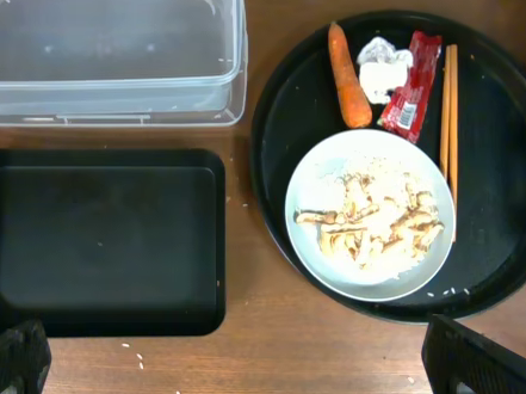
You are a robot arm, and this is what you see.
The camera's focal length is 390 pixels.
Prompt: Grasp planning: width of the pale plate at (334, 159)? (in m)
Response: My estimate is 0.188 meters.

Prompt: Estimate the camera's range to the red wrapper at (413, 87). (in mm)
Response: 452 millimeters.

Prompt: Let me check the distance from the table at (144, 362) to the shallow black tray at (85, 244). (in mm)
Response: I'd say 139 millimeters.

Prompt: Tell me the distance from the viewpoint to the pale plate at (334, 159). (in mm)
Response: Around 435 millimeters.

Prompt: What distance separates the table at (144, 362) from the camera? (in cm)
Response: Roughly 39.5 centimeters from the viewpoint.

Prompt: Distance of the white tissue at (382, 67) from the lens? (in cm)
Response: About 43.7 centimeters.

